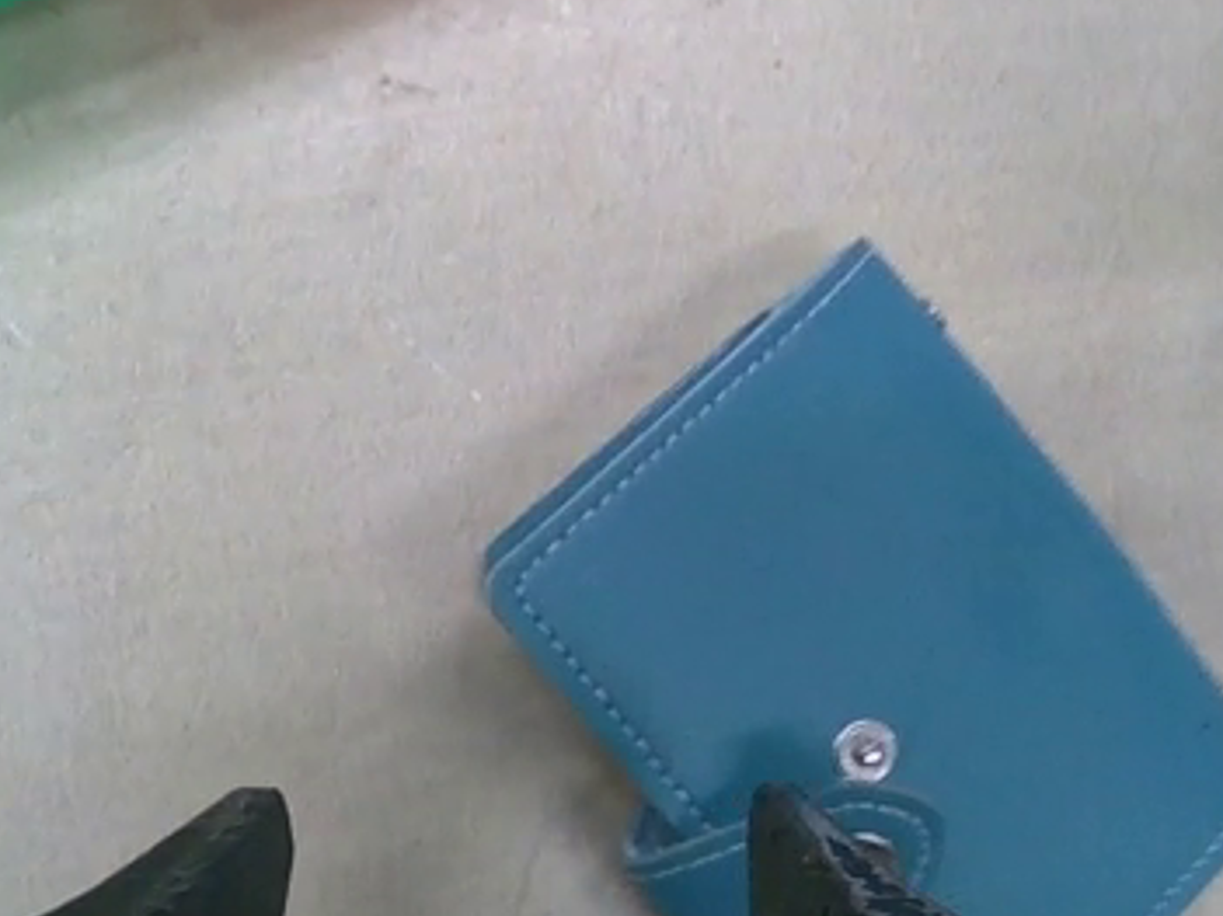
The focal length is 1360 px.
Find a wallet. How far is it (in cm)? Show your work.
Position in the image: (824, 576)
Opposite edges: (640, 884), (1100, 523)
Size in the image = sqrt((1100 - 640)^2 + (884 - 523)^2) = 585 px
Physical size: about 8.5 cm
Depth = focal length * physical size / size in the image = 1360 * 8.5 / 585 = 19.8 cm
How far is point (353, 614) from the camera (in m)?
0.185
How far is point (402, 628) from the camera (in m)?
0.187
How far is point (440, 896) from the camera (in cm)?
18.7
